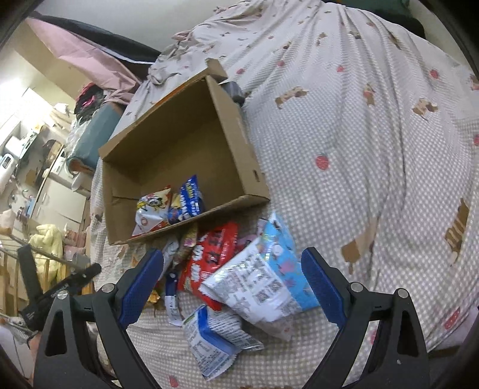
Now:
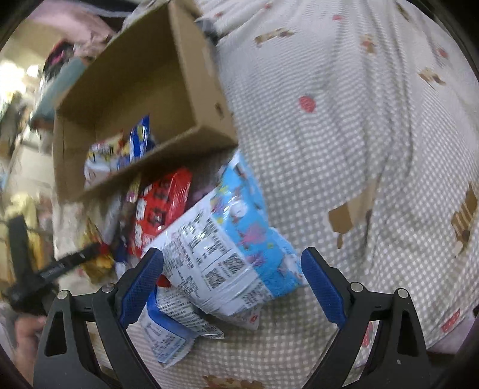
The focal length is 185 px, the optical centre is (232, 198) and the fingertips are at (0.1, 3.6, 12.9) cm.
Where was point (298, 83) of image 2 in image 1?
[315, 143]
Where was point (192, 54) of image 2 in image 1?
[232, 130]
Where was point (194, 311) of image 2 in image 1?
[241, 327]
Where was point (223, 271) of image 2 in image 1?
[268, 291]
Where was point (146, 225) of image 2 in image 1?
[204, 264]
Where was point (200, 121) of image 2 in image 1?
[247, 190]
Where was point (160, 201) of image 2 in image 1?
[215, 246]
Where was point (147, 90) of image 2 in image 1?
[188, 148]
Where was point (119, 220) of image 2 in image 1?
[172, 260]
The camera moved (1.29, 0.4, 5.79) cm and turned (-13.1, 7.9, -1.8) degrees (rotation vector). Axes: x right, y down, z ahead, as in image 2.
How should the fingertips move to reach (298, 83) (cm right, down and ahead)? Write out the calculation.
In image 1: (315, 143)
Lens distortion: too large to triangulate
Depth ≈ 17.8 cm
Right of the camera ≈ 7.9 cm
Down from the camera ≈ -13.8 cm
Offset = (right, down, depth) − fingertips = (7.9, -13.8, 17.8) − (0.1, 3.6, 12.9) = (7.8, -17.4, 4.9) cm
Between the fingers? no
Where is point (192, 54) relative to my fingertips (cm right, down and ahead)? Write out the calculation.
In image 1: (232, 130)
Lens distortion: too large to triangulate
Depth ≈ 12.6 cm
Right of the camera ≈ -3.6 cm
Down from the camera ≈ -13.0 cm
Offset = (right, down, depth) − fingertips = (-3.6, -13.0, 12.6) − (0.1, 3.6, 12.9) = (-3.7, -16.6, -0.3) cm
Between the fingers? no
